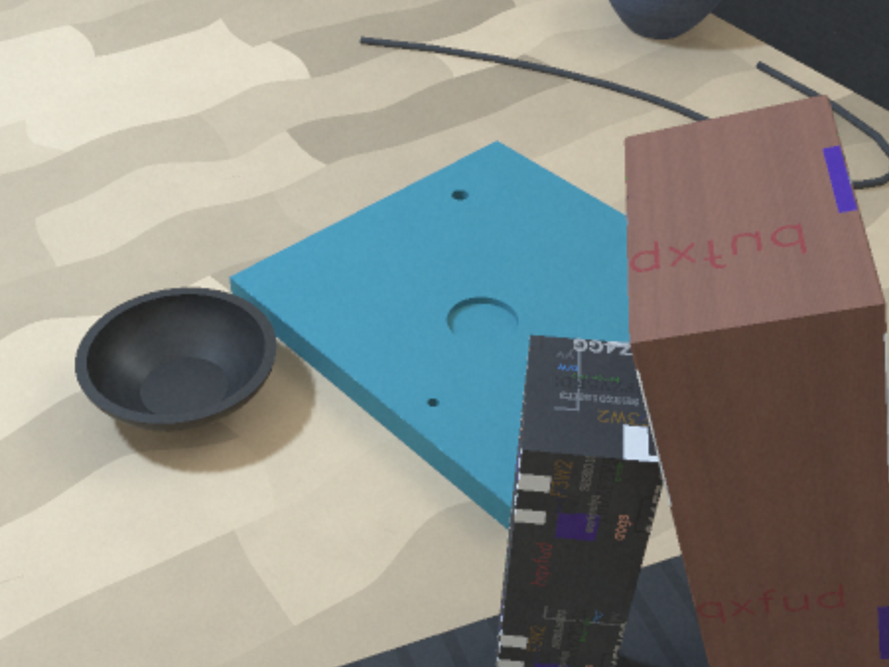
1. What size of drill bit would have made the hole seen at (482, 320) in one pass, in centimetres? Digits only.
3.2
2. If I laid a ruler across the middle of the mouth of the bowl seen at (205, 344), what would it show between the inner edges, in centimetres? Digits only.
7.3
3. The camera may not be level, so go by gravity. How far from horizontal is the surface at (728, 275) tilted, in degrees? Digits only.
19
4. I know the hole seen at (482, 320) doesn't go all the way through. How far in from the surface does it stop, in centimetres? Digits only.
0.4
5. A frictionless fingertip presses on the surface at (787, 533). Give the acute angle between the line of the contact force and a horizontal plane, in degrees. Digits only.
0
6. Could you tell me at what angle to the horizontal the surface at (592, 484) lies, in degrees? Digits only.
90
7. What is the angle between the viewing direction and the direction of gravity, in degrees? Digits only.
48
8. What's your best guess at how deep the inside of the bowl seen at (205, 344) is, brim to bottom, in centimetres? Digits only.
2.1
